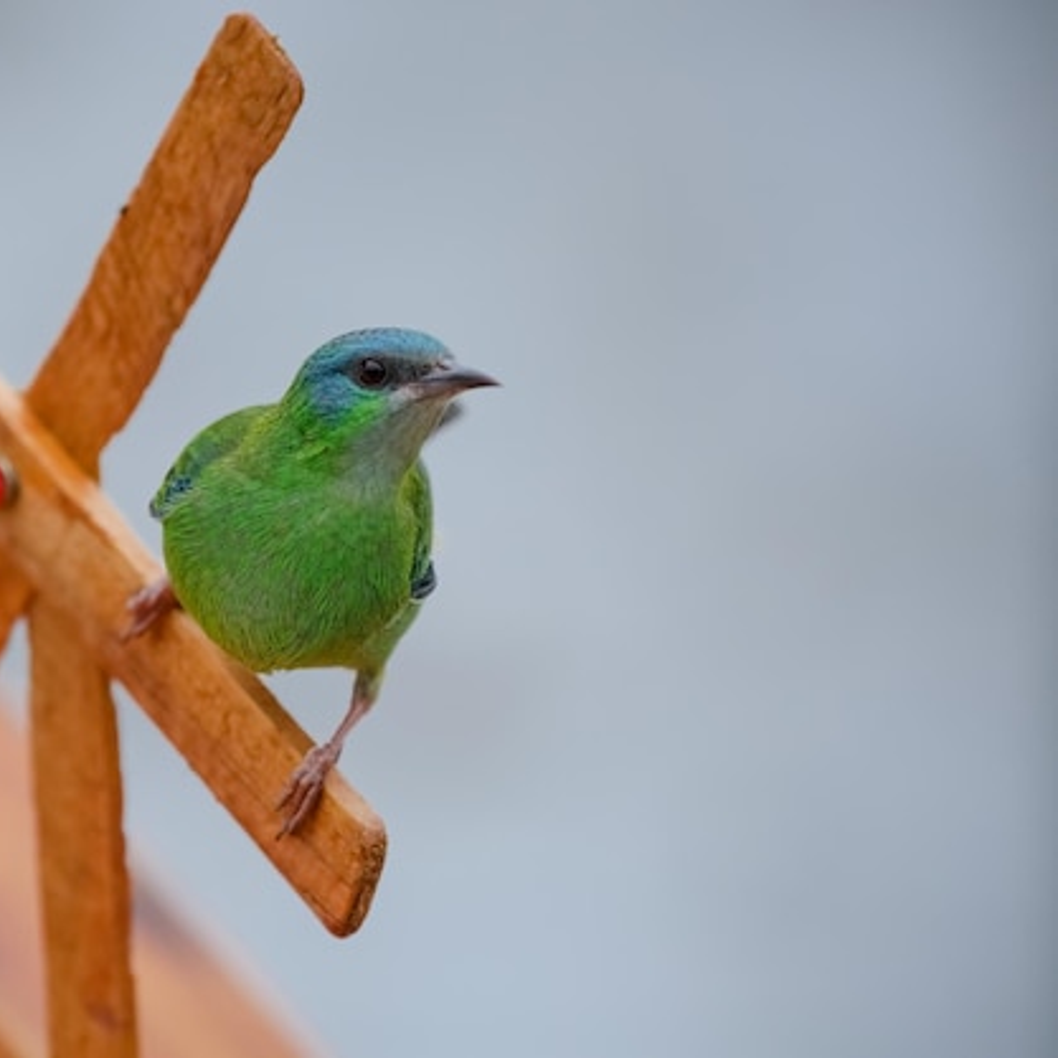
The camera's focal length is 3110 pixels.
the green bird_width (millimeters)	40
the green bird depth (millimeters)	446
